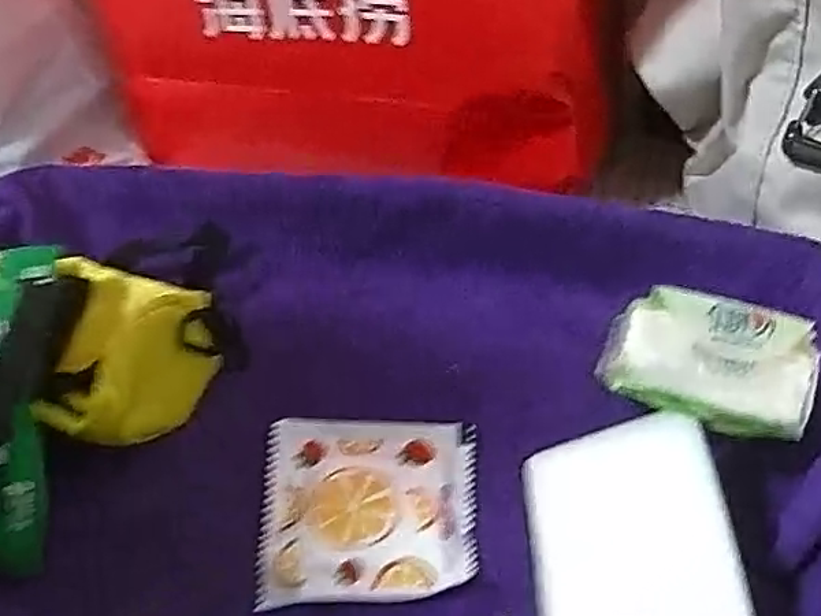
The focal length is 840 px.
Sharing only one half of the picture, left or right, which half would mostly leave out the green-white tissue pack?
left
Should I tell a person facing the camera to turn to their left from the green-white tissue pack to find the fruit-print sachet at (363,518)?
no
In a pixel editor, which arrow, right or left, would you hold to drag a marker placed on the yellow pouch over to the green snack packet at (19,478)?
left
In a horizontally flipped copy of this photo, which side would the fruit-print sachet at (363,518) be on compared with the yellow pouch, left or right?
left
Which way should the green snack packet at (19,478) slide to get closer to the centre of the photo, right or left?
right
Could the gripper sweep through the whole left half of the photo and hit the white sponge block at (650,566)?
no
